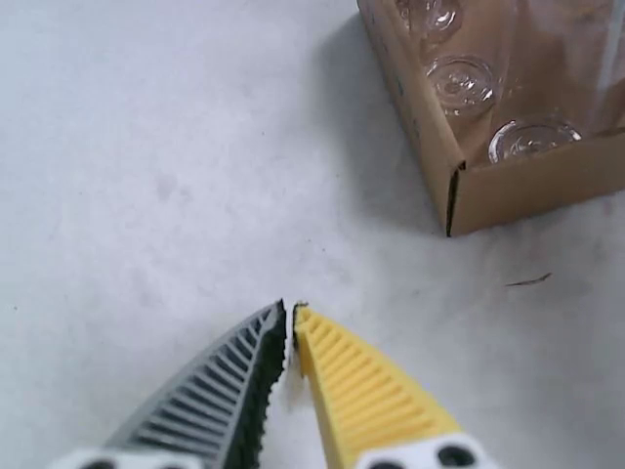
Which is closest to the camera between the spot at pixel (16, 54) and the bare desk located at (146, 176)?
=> bare desk located at (146, 176)
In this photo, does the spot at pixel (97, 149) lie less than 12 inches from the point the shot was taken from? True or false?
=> True
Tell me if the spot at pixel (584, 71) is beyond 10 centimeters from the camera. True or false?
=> True
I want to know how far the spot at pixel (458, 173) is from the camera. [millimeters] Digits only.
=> 135
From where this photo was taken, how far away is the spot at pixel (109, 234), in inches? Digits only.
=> 8.5
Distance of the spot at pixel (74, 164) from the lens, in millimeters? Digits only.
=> 241
